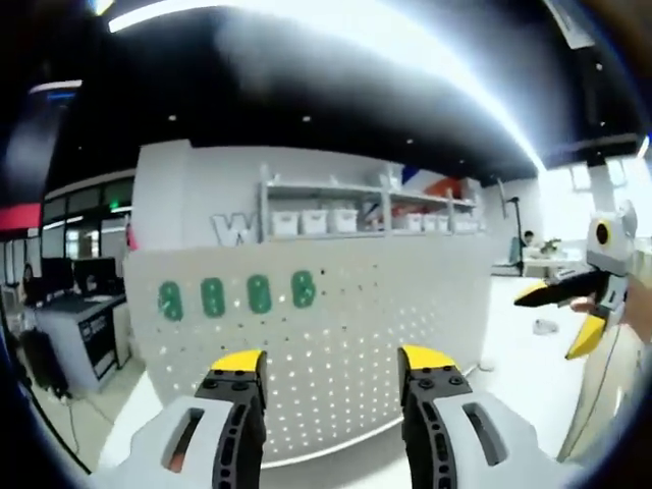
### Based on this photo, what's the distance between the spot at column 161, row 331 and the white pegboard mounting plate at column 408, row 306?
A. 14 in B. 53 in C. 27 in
A.

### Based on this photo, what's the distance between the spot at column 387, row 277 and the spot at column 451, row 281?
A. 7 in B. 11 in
A.

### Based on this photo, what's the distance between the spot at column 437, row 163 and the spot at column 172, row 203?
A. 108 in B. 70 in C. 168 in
C.

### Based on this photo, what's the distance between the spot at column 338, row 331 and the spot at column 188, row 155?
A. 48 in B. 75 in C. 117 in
C.

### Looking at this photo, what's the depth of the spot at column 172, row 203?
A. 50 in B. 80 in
B.

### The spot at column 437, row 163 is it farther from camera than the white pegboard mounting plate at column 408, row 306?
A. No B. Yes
B.

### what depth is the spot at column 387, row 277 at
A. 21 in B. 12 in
B.

